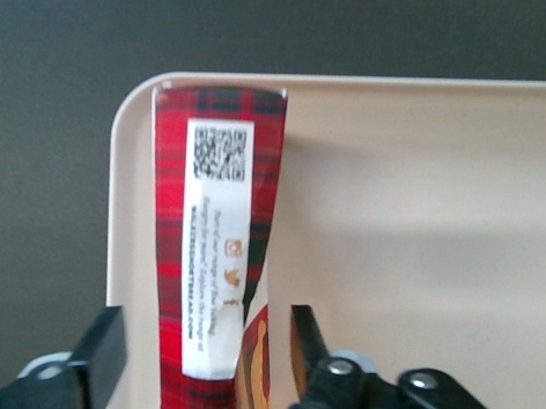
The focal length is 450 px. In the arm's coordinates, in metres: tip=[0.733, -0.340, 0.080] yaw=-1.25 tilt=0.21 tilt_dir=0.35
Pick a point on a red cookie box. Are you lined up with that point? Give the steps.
Red cookie box: at (215, 275)
Where the gripper would land: (202, 319)
Offset right in the picture ≈ 0.007 m
Offset up in the picture ≈ 0.023 m
Picture right, in the arm's axes = (cos(yaw), sin(yaw)) = (cos(-1.25), sin(-1.25)) = (0.315, -0.949)
Picture up, in the arm's axes = (-sin(yaw), cos(yaw)) = (0.949, 0.315)
Move = offset right × picture right + offset up × picture up = 0.007 × (0.315, -0.949) + 0.023 × (0.949, 0.315) = (0.024, 0.001) m
Goal = tip + move = (0.733, -0.340) + (0.024, 0.001) = (0.757, -0.339) m
Distance to move = √(0.024² + 0.001²) = 0.024 m
Lined up (within 0.02 m)? 0.024 ≥ 0.02, so no
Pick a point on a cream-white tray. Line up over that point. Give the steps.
Cream-white tray: at (441, 240)
Where the gripper would land: (202, 319)
Offset right in the picture ≈ 0.120 m
Offset up in the picture ≈ 0.020 m
Picture right, in the arm's axes = (cos(yaw), sin(yaw)) = (cos(-1.25), sin(-1.25)) = (0.315, -0.949)
Picture up, in the arm's axes = (-sin(yaw), cos(yaw)) = (0.949, 0.315)
Move = offset right × picture right + offset up × picture up = 0.120 × (0.315, -0.949) + 0.020 × (0.949, 0.315) = (0.057, -0.108) m
Goal = tip + move = (0.733, -0.340) + (0.057, -0.108) = (0.790, -0.448) m
Distance to move = √(0.057² + (-0.108)²) = 0.122 m
Lined up before the move (within 0.02 m)? 0.122 ≥ 0.02, so no
